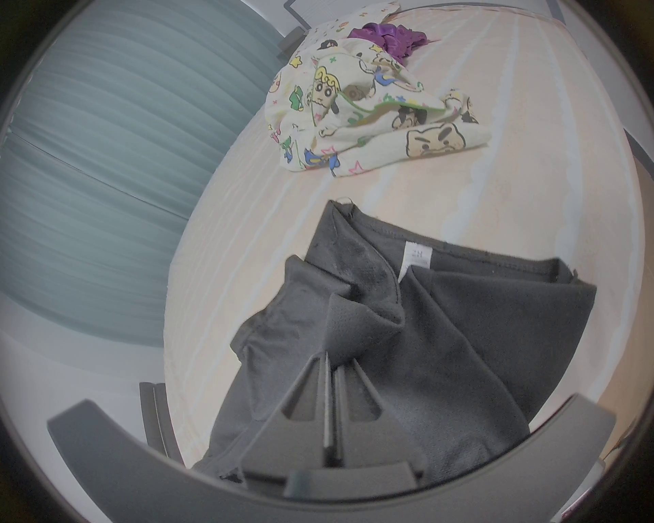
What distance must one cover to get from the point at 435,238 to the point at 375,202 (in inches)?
2.47

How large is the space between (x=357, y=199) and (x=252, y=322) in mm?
173

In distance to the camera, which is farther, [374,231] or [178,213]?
[178,213]

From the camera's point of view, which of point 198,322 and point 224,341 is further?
point 198,322

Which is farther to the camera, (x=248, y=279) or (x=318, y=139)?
(x=248, y=279)

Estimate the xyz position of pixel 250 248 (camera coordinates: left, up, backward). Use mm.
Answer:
(119, 21, -262)

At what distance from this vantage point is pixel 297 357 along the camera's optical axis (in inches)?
5.42

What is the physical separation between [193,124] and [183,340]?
55.48 inches

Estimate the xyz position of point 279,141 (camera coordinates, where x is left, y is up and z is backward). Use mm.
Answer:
(84, 219, -275)

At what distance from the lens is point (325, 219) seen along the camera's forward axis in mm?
159

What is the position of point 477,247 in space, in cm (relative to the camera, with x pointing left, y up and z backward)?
(-9.8, 1.0, -9.3)

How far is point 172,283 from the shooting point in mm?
764

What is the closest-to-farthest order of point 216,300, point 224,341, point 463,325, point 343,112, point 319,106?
point 463,325 < point 343,112 < point 319,106 < point 224,341 < point 216,300

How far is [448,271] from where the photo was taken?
9.8 cm

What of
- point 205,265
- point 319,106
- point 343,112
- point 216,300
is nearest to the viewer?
point 343,112

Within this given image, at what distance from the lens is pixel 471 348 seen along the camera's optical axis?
0.074m

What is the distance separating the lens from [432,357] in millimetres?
85

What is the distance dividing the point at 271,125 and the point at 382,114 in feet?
0.829

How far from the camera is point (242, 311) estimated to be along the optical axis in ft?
0.748

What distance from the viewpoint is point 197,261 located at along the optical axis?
46.1 cm

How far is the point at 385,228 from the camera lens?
0.133 metres

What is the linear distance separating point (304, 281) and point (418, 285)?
9.7 cm

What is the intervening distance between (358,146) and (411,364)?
0.186m
